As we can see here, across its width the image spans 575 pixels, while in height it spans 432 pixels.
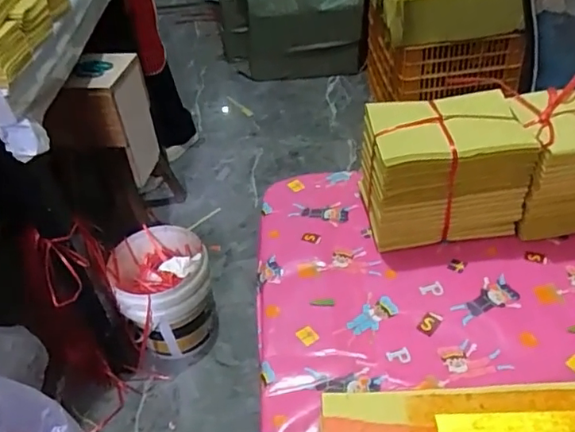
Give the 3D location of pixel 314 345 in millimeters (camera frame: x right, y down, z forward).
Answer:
(27, 132, 553)

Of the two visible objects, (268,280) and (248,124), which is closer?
(268,280)

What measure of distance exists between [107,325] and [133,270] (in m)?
0.170

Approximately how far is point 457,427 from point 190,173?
1.817 meters

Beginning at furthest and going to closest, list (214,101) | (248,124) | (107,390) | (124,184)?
(214,101)
(248,124)
(124,184)
(107,390)

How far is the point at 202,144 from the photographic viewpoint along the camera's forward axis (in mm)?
2319

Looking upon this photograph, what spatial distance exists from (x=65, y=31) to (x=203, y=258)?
599mm

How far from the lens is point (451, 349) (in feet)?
1.744

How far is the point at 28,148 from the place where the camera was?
3.103ft

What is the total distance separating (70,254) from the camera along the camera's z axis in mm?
1141

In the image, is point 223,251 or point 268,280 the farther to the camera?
point 223,251

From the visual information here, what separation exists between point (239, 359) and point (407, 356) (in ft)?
3.079

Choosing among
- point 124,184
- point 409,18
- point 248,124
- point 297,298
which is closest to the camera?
point 297,298

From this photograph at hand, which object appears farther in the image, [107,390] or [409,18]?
[409,18]

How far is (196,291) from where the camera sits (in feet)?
4.410

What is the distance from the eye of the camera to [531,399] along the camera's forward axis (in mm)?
429

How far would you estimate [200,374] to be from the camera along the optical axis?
1408 mm

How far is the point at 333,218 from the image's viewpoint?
69.0 cm

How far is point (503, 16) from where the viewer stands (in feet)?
5.376

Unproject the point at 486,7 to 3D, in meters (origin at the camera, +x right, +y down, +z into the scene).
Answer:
(0.603, -0.632, 1.645)

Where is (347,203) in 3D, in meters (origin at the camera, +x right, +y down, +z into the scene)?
(0.078, -0.016, 0.708)

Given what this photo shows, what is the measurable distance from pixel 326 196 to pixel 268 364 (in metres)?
0.258

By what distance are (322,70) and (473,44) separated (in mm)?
813
